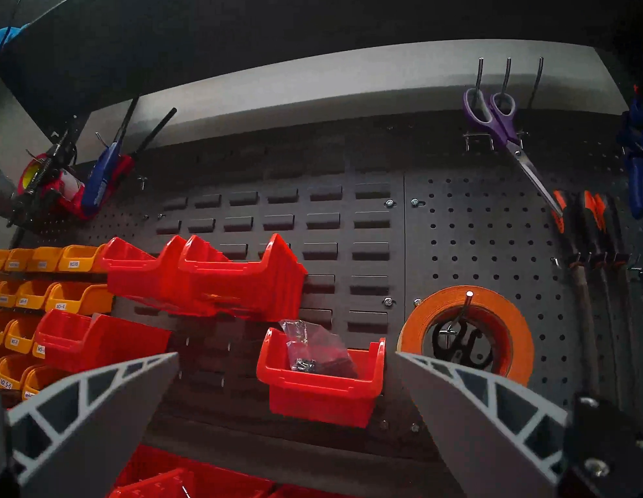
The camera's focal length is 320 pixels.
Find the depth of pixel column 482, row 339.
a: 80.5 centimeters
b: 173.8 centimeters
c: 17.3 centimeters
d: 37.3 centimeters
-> d
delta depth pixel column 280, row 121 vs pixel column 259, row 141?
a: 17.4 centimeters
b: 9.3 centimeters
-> a
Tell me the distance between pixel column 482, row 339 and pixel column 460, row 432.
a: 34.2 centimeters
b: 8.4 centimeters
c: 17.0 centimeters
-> a
